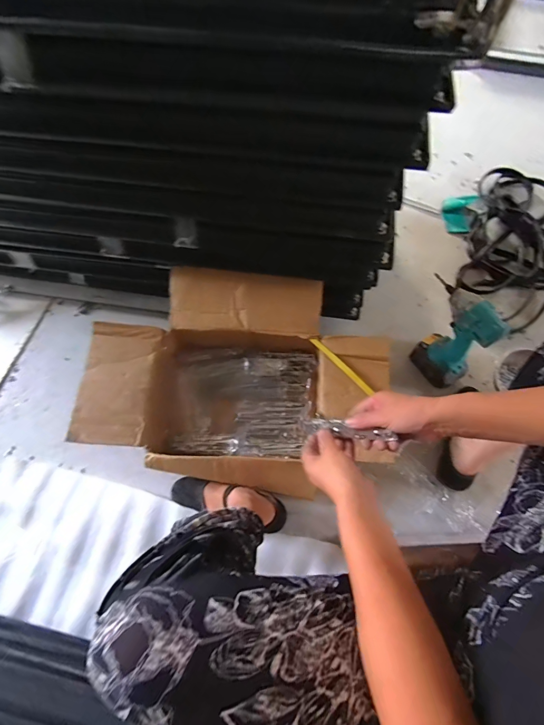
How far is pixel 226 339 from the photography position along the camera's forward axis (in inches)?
35.44

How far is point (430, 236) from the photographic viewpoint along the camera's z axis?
110.5cm

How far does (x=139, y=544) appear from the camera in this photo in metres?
0.740

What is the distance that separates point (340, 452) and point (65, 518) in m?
0.692

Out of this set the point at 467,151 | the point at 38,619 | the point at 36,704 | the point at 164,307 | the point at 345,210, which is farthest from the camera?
the point at 467,151

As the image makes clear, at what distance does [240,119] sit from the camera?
0.470 m

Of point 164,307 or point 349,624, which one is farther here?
point 164,307

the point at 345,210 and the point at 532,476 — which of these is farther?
the point at 345,210

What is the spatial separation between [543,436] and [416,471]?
0.427 m

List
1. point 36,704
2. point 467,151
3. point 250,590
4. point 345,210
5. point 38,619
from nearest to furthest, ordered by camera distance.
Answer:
point 250,590, point 36,704, point 345,210, point 38,619, point 467,151

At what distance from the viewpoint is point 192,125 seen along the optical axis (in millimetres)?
485

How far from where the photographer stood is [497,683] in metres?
0.310

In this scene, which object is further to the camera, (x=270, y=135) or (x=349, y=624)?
(x=270, y=135)

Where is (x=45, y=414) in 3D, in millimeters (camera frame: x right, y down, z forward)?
(-573, 132, 894)

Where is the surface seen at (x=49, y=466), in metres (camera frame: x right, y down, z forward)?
(-0.527, 0.245, 0.838)

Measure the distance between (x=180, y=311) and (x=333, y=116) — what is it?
50.6 cm

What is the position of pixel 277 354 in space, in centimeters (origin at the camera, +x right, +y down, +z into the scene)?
(1.4, -1.9, 90.0)

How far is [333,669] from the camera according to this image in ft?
1.057

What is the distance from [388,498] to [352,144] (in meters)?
0.687

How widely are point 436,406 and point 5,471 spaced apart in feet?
3.065

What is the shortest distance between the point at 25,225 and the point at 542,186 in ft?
4.770

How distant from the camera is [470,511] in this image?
0.761m

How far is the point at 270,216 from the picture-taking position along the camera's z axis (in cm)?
59.2
